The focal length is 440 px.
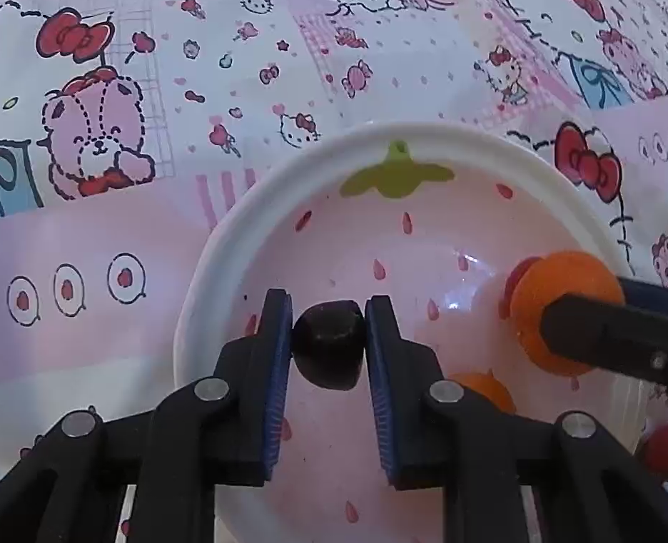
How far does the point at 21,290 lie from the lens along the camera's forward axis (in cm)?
13.3

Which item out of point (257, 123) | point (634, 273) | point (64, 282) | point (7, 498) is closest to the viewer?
point (7, 498)

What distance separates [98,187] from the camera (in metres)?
0.142

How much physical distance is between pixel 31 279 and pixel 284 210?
0.100m

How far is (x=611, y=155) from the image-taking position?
0.192m

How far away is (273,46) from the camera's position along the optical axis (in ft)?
0.595

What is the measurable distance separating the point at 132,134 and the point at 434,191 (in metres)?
0.128

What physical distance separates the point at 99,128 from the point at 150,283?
0.064 metres

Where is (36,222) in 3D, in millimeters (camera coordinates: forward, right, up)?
(135, -109, 13)

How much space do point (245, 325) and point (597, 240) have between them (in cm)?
16.1

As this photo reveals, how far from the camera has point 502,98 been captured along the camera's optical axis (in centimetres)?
19.5

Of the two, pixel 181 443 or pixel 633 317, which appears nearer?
pixel 181 443

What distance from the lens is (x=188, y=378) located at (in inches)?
5.18

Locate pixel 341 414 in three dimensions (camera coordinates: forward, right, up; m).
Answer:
(0.163, 0.003, -0.055)

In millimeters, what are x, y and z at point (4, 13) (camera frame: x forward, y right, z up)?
(152, -175, 126)

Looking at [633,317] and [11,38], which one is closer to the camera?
[633,317]

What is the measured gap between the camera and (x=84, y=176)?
0.461 ft

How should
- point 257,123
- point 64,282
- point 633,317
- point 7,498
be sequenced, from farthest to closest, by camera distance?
point 257,123 → point 64,282 → point 633,317 → point 7,498

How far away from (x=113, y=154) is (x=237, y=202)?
52 millimetres

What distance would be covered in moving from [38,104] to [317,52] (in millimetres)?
128

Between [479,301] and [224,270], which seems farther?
[479,301]

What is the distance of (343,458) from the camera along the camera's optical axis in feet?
0.516

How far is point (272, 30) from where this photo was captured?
185mm
